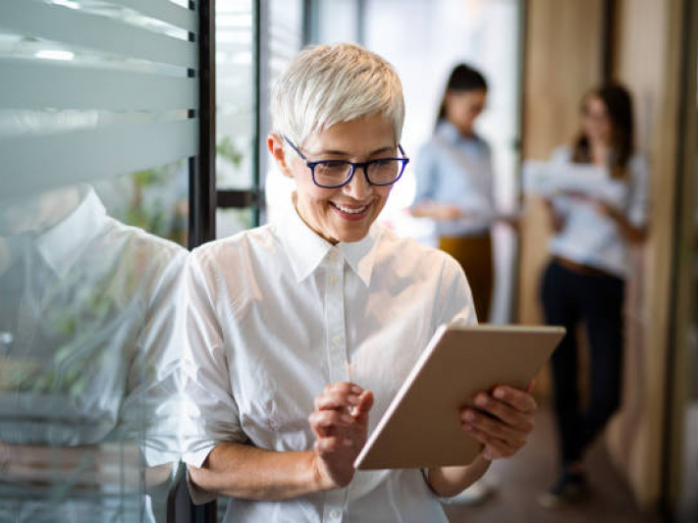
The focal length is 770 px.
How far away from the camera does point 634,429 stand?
3512 mm

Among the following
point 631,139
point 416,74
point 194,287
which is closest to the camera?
point 194,287

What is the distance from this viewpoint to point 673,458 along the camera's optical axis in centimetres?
319

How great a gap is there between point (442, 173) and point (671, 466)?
1.64 m

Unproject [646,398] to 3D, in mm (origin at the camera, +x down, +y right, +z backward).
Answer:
(603, 1305, -3352)

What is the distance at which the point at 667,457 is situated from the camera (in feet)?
10.7

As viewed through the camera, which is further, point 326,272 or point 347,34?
point 347,34

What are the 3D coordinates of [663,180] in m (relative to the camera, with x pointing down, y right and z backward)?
(-0.34, 1.33, -3.22)

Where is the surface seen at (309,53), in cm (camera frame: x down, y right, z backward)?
(-30, -6, -112)

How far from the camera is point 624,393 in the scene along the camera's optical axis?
3.76 metres

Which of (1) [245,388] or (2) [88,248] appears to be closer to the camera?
(2) [88,248]

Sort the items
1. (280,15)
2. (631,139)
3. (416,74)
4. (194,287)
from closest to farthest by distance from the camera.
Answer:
(194,287) → (280,15) → (631,139) → (416,74)

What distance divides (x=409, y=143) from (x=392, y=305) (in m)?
4.35

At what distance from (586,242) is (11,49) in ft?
9.58

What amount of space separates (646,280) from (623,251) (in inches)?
9.0

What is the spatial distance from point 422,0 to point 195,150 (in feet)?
15.3

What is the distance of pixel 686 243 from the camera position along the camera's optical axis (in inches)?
121

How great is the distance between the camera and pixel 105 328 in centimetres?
104

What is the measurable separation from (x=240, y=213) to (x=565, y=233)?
6.82 ft

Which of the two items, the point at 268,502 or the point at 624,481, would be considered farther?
the point at 624,481

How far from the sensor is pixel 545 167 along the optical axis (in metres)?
3.57

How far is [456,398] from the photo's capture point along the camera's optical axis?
1.03 meters

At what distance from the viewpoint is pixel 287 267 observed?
122 cm
